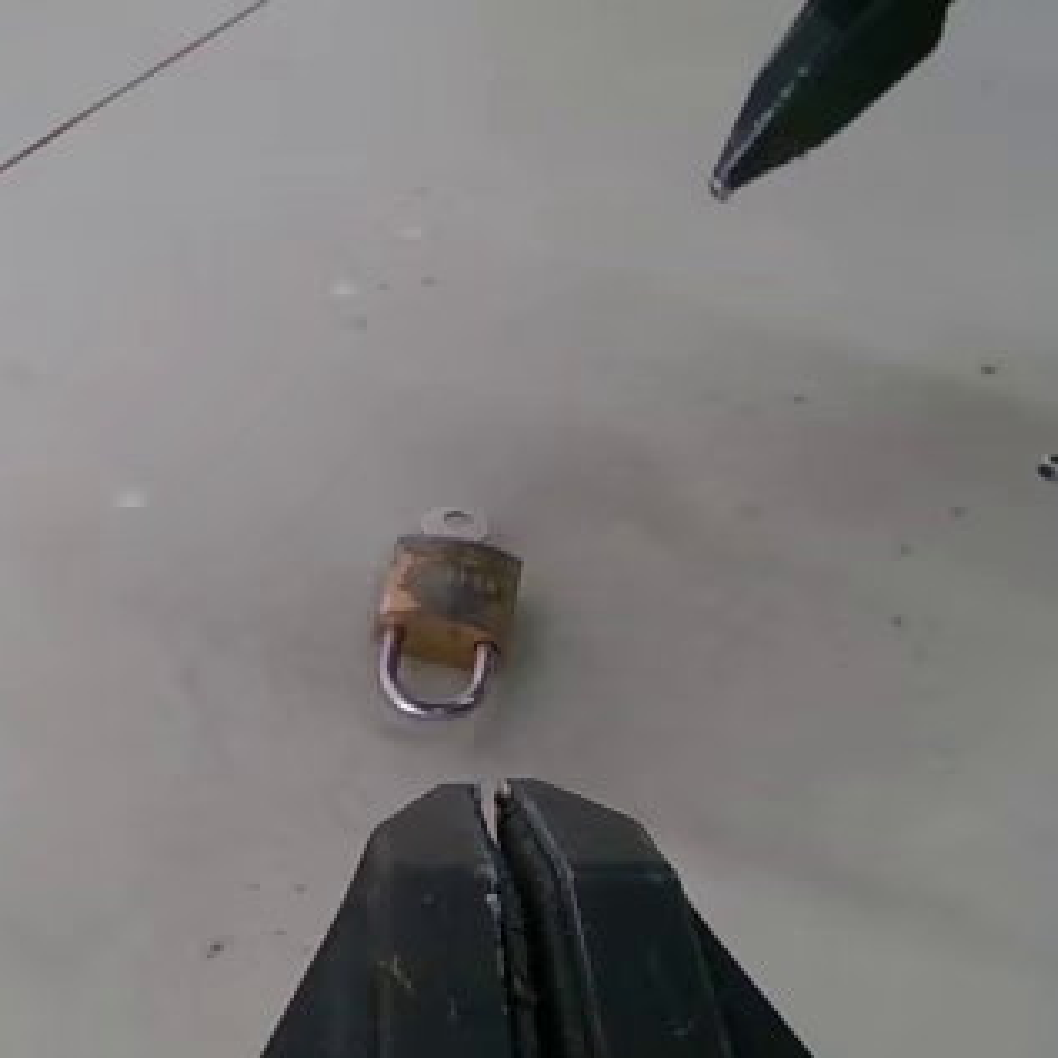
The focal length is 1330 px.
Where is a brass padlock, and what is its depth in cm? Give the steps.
Location: (445, 612)
Edge pixels: (383, 605), (511, 626)
Apparent size = sqrt((511 - 383)^2 + (626 - 605)^2) = 130 px
True size ≈ 2.3 cm
Depth = focal length * true size / apparent size = 1330 * 2.3 / 130 = 23.5 cm
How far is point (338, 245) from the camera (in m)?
0.33
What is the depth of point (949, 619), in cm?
25.2
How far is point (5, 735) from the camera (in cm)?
21.6
